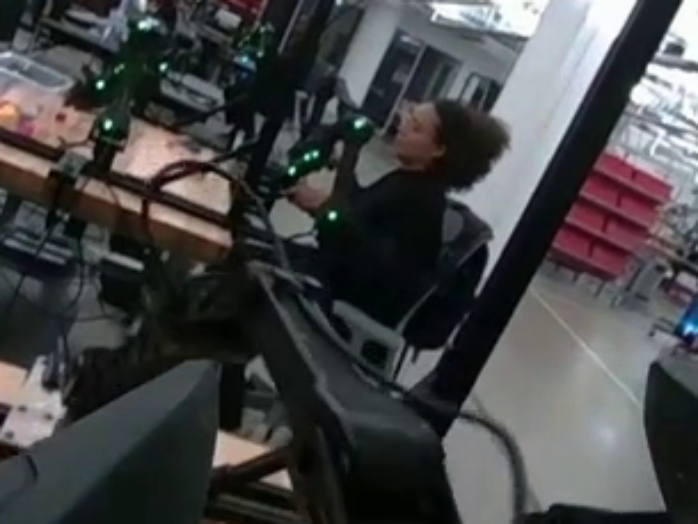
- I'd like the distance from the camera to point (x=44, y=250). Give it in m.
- About 2.811 meters
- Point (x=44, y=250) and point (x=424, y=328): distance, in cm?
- About 147.5 centimeters
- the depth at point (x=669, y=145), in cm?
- About 522.6 centimeters
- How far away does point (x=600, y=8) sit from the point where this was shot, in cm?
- About 471.5 centimeters
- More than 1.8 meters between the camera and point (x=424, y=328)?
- Yes
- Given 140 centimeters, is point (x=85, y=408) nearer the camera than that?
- Yes
